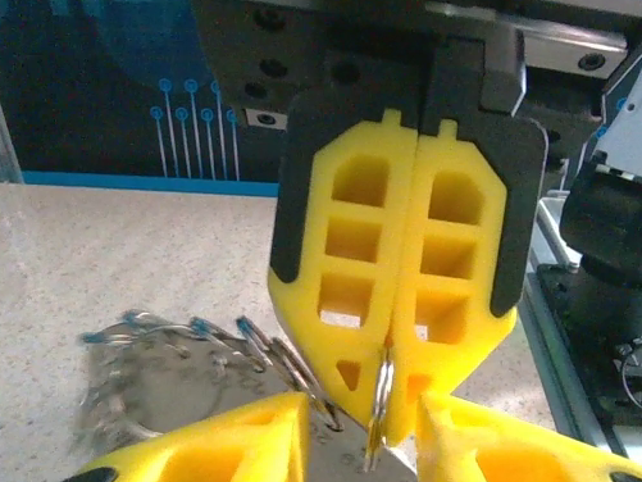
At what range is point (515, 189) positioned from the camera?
9.8cm

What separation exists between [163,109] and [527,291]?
53.5 centimetres

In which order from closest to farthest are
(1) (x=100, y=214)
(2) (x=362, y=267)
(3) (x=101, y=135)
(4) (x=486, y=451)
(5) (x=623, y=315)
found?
(4) (x=486, y=451) < (2) (x=362, y=267) < (5) (x=623, y=315) < (1) (x=100, y=214) < (3) (x=101, y=135)

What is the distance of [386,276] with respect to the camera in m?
0.10

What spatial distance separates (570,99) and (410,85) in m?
0.05

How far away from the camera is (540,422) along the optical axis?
0.34m

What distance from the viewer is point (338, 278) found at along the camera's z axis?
0.327ft

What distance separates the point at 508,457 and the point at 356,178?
5.9 centimetres

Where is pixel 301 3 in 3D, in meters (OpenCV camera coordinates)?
(-0.004, -0.049, 0.102)

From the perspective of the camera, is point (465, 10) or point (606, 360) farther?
point (606, 360)

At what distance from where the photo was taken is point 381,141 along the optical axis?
99 millimetres

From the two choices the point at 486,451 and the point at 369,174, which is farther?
the point at 369,174

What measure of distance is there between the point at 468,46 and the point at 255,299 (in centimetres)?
39.2

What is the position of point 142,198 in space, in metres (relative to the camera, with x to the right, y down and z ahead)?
(-0.235, -0.057, 0.676)

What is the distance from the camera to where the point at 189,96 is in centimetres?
69.5

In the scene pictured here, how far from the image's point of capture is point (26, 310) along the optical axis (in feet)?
1.51

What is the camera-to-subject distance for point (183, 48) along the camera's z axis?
0.66 m

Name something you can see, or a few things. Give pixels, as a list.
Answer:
- keyring [379,404]
